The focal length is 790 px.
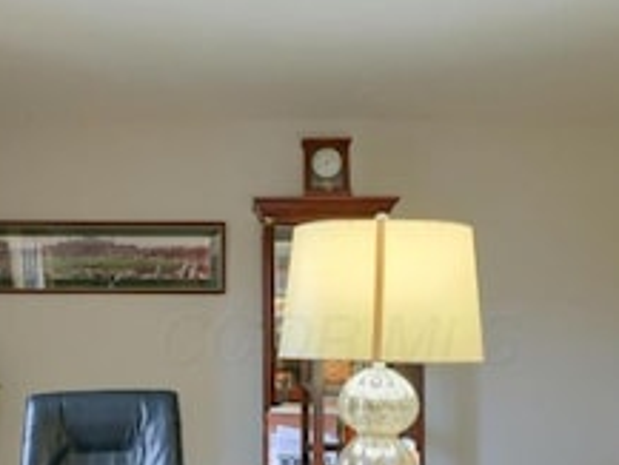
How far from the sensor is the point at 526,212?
165 inches

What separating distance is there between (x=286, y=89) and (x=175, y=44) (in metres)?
0.69

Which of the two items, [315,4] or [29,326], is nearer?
[315,4]

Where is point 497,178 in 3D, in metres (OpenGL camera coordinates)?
(1.00, 0.27, -4.21)

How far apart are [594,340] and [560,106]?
1.22 m

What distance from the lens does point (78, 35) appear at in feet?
10.3

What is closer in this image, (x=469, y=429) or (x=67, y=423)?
(x=67, y=423)

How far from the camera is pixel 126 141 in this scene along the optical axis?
13.9 ft

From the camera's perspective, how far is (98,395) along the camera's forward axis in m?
2.45

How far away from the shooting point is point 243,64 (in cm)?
343

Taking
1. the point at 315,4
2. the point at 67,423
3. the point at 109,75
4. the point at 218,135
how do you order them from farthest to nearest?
the point at 218,135, the point at 109,75, the point at 315,4, the point at 67,423

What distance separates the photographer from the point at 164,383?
4.09m

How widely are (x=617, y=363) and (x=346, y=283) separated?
3137 millimetres

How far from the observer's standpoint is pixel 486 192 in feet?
13.8

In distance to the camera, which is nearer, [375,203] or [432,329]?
[432,329]

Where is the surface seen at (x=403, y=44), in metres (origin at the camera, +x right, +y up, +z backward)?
(0.37, 0.71, -3.19)

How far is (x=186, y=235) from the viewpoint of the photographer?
4.16 meters

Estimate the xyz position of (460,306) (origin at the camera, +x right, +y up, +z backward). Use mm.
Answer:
(281, -142, -1444)

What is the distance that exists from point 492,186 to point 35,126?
94.1 inches

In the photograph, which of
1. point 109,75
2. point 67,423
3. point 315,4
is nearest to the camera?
point 67,423

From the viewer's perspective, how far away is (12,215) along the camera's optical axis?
165 inches

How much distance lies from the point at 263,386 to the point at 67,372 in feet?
3.48

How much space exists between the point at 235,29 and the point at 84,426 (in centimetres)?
155
